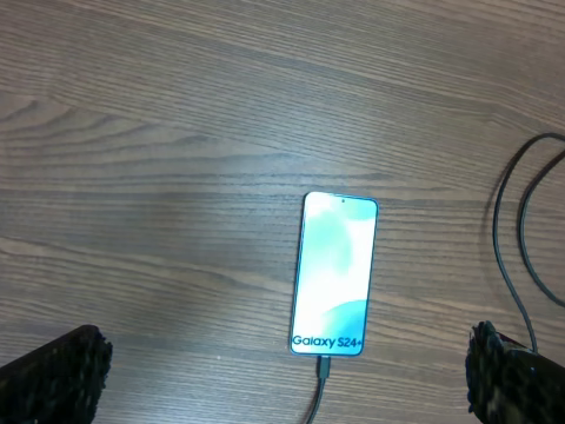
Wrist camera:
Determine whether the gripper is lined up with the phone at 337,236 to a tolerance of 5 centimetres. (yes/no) no
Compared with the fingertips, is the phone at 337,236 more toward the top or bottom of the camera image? top
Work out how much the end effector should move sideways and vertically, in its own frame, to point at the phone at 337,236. right by 4.4 centimetres, down by 11.4 centimetres
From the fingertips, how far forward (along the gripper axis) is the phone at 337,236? 25.7 centimetres
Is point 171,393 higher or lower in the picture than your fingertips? lower
